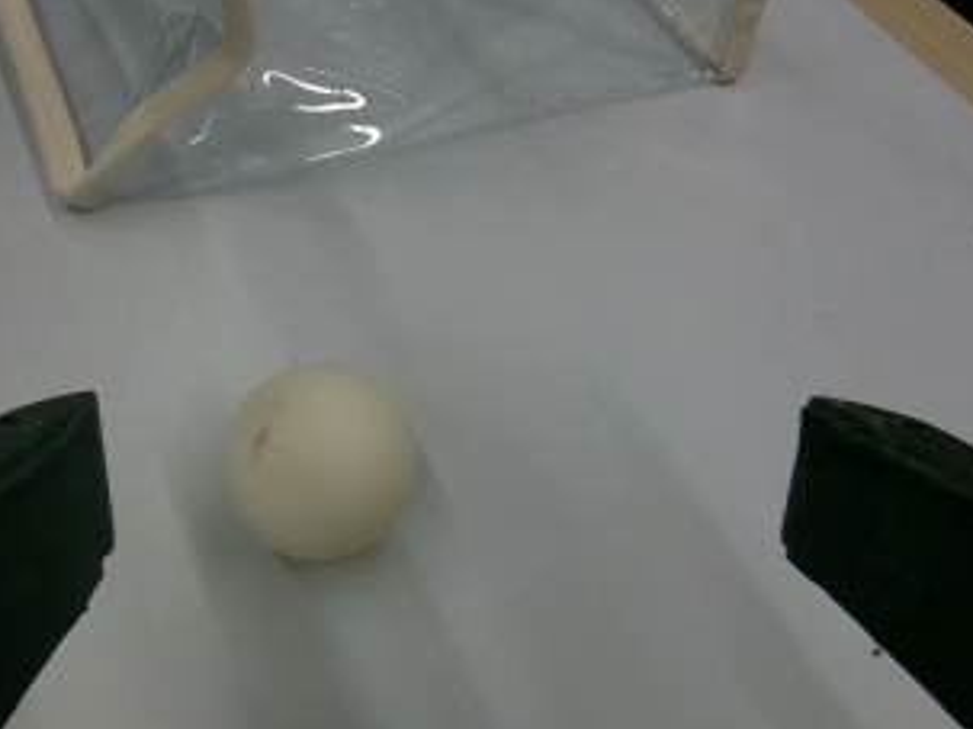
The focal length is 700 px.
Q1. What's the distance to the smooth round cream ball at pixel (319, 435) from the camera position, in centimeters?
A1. Looks like 12.7 cm.

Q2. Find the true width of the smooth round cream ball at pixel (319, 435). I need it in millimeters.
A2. 36 mm wide.

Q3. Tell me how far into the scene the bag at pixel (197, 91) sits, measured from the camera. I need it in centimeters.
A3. The bag at pixel (197, 91) sits about 17.6 cm away.

